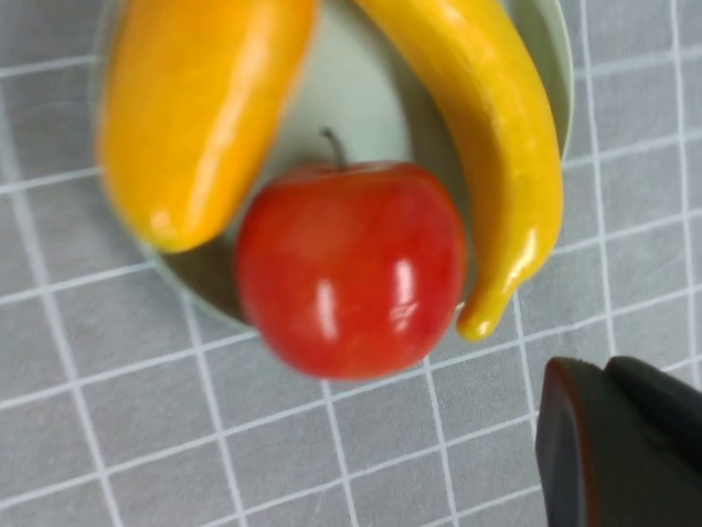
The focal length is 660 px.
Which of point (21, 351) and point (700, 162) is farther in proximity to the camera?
point (700, 162)

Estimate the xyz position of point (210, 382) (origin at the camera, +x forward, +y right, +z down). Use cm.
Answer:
(27.6, -5.8, 5.0)

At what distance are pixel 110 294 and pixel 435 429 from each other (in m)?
0.155

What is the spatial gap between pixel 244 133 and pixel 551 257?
0.535ft

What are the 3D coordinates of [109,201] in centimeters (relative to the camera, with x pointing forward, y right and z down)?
(25.6, -9.2, -2.4)

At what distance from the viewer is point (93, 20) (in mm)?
243

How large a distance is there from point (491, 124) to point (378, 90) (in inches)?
1.96

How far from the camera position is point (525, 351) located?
1.031 feet

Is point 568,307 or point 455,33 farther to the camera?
point 568,307

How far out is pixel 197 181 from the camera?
21.0cm

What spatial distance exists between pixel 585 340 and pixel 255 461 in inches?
6.47

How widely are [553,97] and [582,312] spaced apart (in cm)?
10.3

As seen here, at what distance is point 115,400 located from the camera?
0.267 meters

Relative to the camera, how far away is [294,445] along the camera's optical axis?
0.954ft

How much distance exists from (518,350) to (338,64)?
0.503ft

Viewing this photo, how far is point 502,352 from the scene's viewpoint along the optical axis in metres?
0.311

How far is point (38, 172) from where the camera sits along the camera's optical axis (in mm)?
246

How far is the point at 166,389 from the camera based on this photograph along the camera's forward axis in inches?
10.69

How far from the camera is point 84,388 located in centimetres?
26.3

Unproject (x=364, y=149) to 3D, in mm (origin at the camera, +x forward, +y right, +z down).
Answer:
(273, 6, -46)

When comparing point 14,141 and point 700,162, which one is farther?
point 700,162
